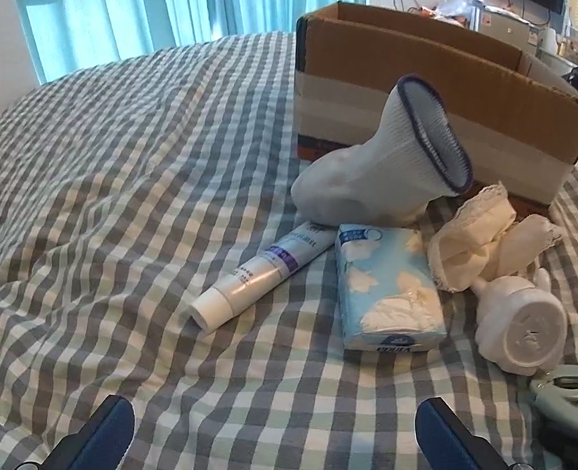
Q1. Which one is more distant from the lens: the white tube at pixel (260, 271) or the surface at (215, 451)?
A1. The white tube at pixel (260, 271)

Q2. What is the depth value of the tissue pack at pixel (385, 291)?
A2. Around 6.5 in

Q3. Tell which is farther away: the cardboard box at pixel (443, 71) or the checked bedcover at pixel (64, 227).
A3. The checked bedcover

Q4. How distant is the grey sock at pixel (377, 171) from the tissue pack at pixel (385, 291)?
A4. Around 2.5 in

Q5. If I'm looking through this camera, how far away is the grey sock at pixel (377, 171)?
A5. Around 7.1 in

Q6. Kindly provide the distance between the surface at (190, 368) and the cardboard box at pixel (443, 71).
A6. Around 9.1 in

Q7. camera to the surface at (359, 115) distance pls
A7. Around 8.8 in

